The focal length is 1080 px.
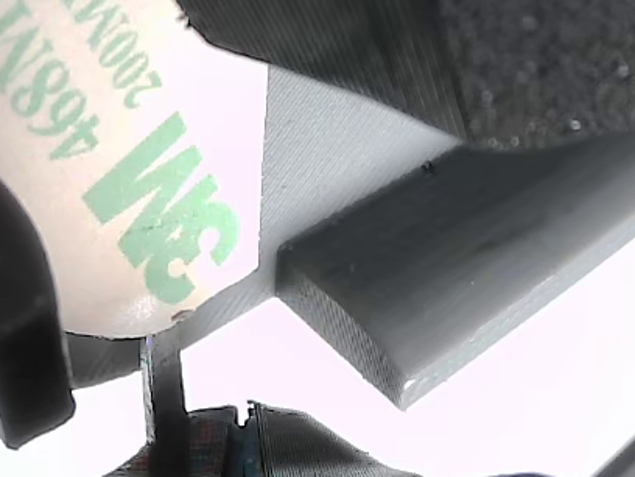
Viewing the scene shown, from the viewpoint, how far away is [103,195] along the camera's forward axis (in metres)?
0.095

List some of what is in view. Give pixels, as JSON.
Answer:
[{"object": "tape liner", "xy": [123, 148]}]

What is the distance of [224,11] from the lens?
67 millimetres

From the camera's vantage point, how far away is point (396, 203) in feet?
0.427

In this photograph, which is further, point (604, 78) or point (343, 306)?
point (343, 306)

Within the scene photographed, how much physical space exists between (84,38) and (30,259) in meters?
0.022

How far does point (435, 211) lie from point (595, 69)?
6.9 centimetres

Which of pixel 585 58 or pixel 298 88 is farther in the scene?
pixel 298 88

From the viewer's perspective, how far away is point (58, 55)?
0.081 meters

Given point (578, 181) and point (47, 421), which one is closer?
point (47, 421)

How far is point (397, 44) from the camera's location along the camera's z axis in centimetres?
6.0

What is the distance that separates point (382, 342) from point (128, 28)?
0.048 meters

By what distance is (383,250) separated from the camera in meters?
0.125

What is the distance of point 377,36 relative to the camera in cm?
6.0

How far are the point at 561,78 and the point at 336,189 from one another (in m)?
0.062

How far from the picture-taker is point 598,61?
0.061m

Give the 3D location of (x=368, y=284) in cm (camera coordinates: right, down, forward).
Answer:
(0.6, 0.5, 12.1)

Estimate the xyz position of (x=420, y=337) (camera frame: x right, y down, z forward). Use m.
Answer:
(0.011, 0.011, 0.117)
